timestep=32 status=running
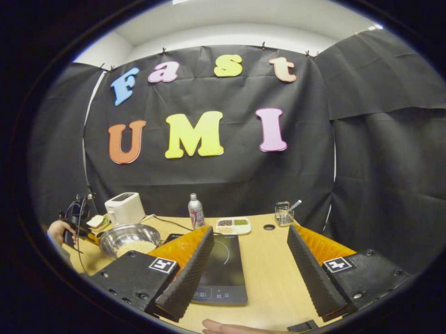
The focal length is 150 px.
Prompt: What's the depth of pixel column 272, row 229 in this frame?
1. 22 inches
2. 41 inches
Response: 1

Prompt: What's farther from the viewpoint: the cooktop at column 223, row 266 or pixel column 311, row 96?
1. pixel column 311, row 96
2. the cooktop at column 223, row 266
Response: 1

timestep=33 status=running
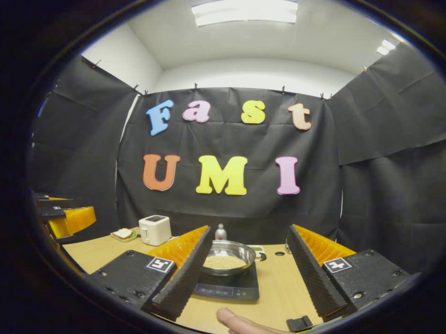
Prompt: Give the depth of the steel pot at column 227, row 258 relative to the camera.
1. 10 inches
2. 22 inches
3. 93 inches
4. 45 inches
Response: 2

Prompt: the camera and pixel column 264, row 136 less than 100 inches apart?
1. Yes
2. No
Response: 1

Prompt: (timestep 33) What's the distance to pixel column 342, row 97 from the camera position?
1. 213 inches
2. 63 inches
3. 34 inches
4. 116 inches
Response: 3

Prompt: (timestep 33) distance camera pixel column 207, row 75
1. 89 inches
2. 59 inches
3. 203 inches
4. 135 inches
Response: 2

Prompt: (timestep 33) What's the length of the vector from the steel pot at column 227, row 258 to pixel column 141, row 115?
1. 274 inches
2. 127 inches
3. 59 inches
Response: 3

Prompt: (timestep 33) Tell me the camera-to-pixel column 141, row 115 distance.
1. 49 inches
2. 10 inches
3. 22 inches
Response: 1

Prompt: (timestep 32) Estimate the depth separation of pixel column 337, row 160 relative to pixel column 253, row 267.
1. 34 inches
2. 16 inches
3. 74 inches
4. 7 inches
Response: 2

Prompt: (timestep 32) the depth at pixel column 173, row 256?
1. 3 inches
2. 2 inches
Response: 1

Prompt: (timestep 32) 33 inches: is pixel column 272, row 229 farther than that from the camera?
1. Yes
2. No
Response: 2

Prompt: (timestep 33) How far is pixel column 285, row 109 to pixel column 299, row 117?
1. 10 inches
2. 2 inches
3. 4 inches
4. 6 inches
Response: 4

